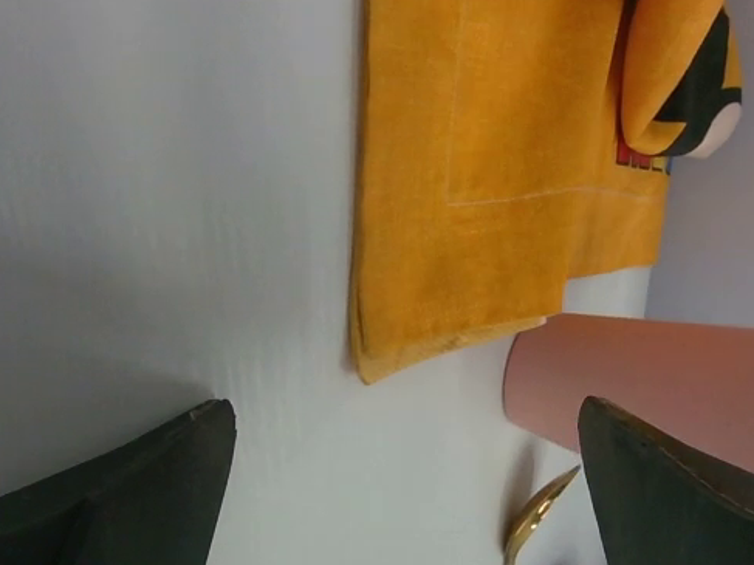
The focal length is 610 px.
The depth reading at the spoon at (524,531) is 32.6 cm.
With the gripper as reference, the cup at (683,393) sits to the right.
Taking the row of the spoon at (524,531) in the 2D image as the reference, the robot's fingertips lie above it.
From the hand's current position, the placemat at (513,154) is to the right.
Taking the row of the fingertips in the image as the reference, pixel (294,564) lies below it.
